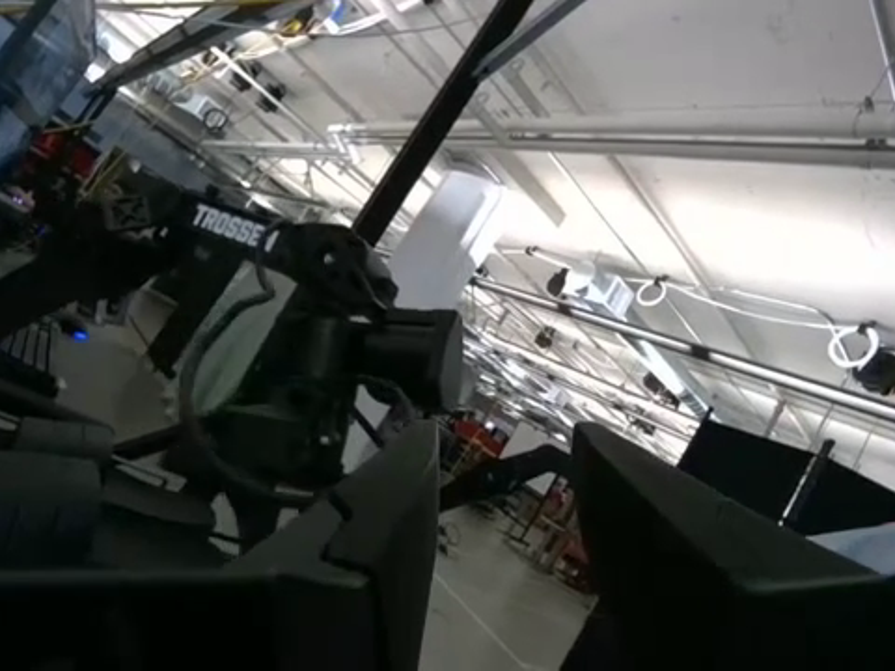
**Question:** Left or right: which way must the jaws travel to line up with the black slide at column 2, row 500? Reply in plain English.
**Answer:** In the photo, the black slide at column 2, row 500 is found to the left of the gripper.

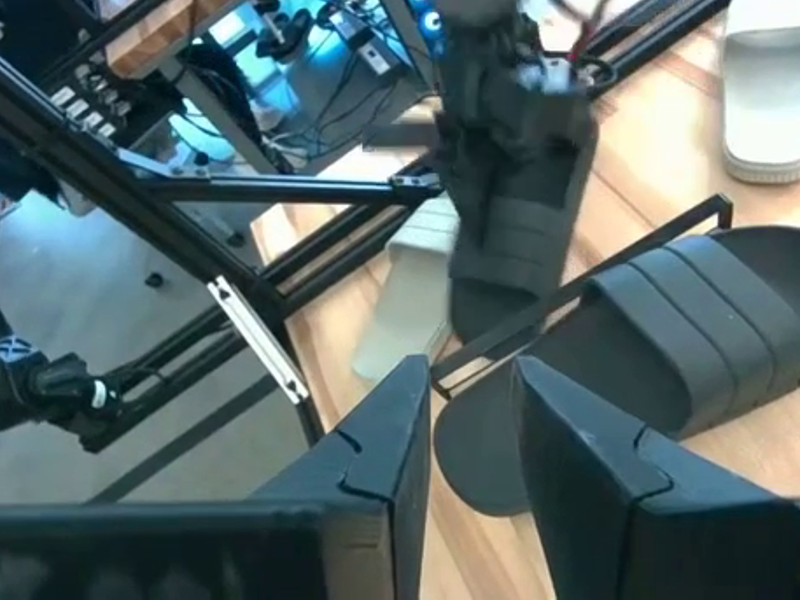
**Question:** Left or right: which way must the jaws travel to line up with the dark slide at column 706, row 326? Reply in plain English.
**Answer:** In the photo, the dark slide at column 706, row 326 is found to the right of the gripper.

